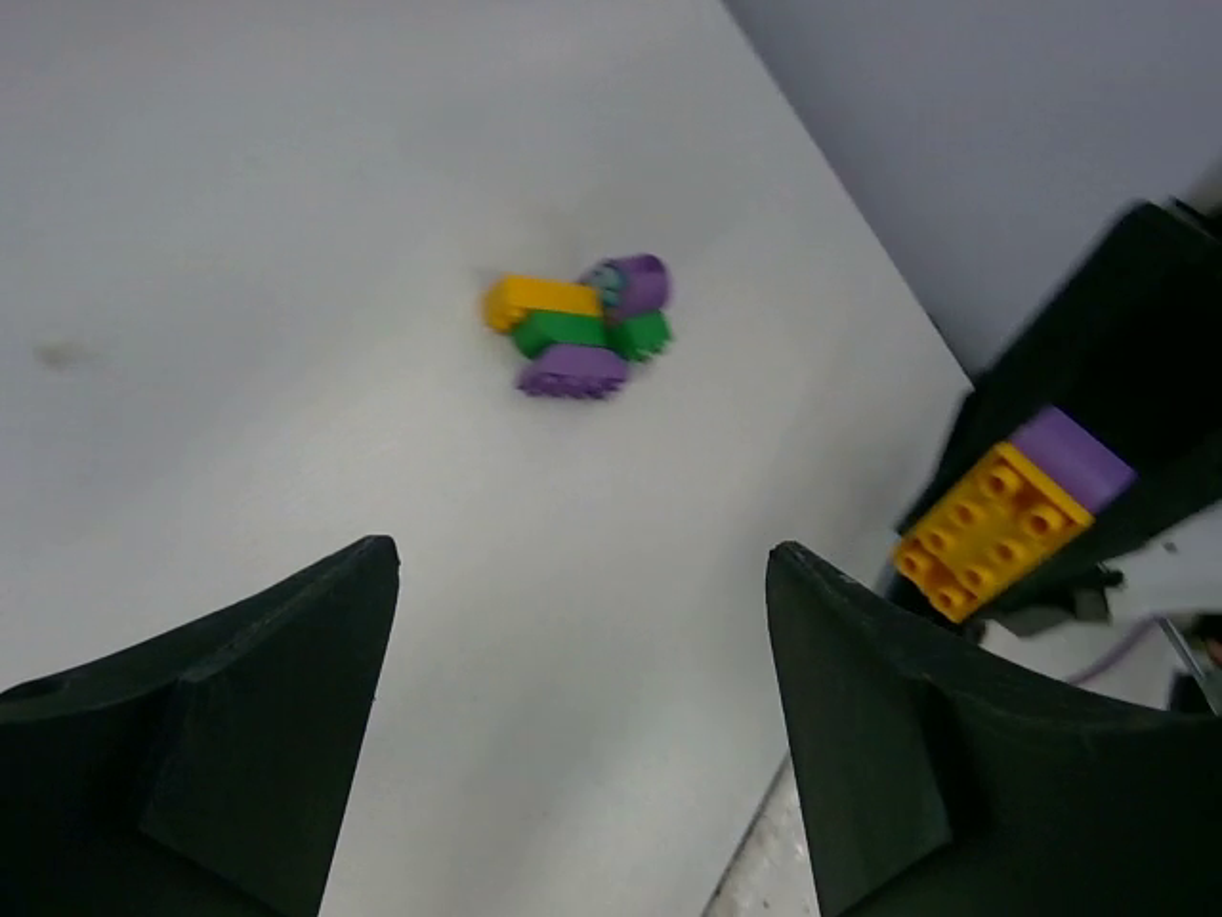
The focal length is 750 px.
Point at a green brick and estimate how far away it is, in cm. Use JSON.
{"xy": [545, 329], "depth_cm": 42.7}
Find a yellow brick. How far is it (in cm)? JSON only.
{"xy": [516, 295], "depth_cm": 42.2}
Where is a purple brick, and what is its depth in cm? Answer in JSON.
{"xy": [1066, 453], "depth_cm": 23.1}
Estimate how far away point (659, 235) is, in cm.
54.5
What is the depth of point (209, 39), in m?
0.388
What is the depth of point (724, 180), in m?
0.605
